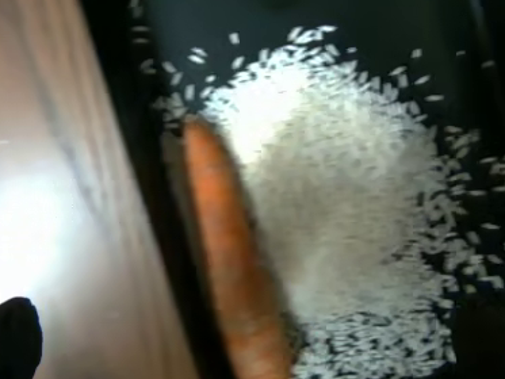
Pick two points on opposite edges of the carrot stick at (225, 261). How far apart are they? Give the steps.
True span ≈ 2.7 cm
Edge pixels: (204, 268), (261, 250)
Span in the image = sqrt((261 - 204)^2 + (268 - 250)^2) = 60 px
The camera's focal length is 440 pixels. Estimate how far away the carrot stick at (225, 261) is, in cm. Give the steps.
Distance = focal length * true span / span in the image = 440 * 2.7 / 60 = 19.8 cm
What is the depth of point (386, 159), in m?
0.21
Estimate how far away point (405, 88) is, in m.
0.21
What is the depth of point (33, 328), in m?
0.10
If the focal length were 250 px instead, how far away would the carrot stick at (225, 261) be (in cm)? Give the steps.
Distance = focal length * true span / span in the image = 250 * 2.7 / 60 = 11.2 cm
